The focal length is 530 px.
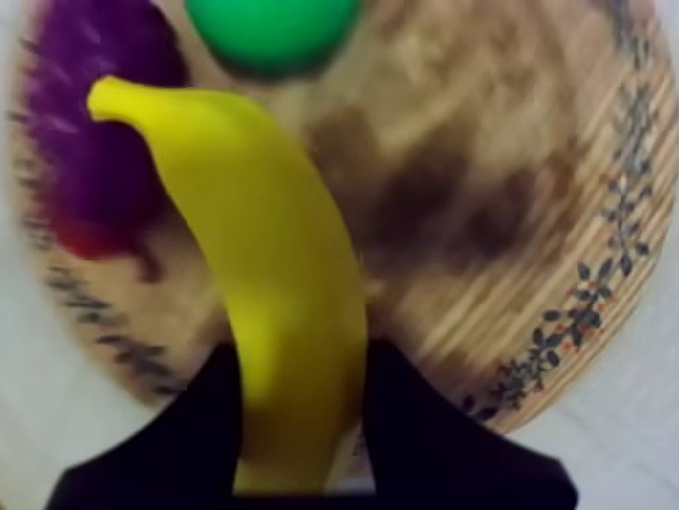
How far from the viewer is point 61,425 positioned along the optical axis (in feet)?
0.899

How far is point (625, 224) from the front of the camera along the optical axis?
0.214 m

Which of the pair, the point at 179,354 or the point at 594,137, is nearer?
the point at 594,137

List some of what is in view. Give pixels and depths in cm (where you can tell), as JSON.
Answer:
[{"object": "grapes", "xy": [86, 122]}, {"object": "banana", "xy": [259, 231]}, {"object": "board", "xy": [492, 204], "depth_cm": 22.8}]

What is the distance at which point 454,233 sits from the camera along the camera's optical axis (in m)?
0.232

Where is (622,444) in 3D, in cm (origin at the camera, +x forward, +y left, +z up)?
(24.0, -15.5, -10.1)

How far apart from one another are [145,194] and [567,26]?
204 millimetres

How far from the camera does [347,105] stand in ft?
0.749

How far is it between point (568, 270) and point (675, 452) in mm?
137

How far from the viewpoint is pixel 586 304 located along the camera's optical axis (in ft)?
0.727

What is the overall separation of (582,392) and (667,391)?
0.053m

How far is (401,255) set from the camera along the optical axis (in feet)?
0.774

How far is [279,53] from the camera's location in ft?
0.610

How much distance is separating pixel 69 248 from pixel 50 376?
0.110 meters

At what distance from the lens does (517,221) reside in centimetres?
22.7

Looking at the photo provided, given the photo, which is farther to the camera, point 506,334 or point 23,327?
point 23,327

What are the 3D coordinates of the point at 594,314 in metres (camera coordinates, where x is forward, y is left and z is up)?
(0.221, -0.118, -0.027)

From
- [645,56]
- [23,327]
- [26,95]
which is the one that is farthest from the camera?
[23,327]
